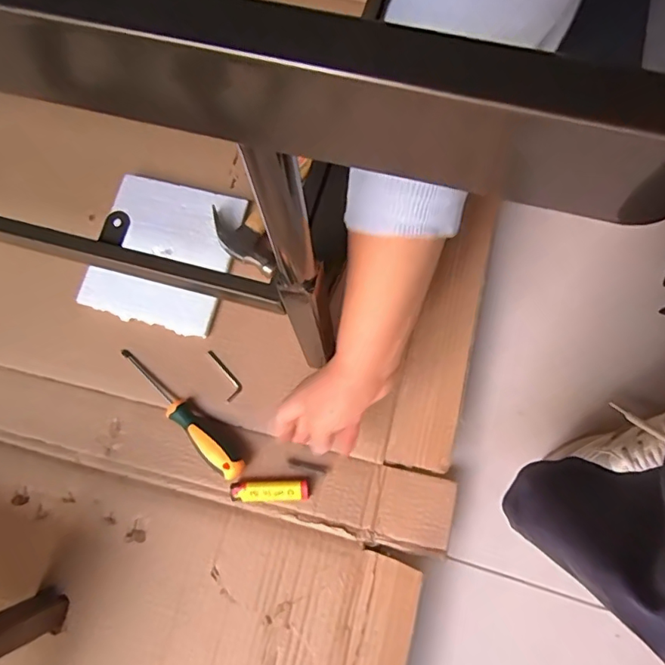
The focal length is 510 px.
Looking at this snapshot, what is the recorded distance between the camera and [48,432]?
1.844ft

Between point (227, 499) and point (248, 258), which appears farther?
point (248, 258)

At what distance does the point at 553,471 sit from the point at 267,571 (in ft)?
0.96

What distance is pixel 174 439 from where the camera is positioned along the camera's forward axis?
0.55 meters

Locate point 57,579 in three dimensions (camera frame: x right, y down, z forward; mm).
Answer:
(-280, 251, 520)

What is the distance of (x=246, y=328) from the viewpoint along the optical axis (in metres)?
0.58

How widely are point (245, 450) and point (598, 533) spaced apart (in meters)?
0.36

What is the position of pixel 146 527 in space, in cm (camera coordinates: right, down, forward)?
(-19.1, 20.1, 52.5)

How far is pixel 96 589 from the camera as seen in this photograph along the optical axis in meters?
0.51

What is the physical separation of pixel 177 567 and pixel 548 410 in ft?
1.39

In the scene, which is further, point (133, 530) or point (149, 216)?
point (149, 216)

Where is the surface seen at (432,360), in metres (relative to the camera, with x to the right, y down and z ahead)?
(0.109, 0.031, 0.557)

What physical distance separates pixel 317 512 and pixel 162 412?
20.0 centimetres

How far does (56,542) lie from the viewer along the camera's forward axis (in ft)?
1.73

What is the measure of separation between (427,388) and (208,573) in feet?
0.96

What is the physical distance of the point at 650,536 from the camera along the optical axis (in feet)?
0.83

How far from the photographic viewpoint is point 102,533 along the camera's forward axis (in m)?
0.53

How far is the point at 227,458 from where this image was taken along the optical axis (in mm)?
517

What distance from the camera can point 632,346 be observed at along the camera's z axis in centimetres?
55.3

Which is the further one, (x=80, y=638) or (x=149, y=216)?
(x=149, y=216)

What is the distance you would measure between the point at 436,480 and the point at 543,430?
14.0cm
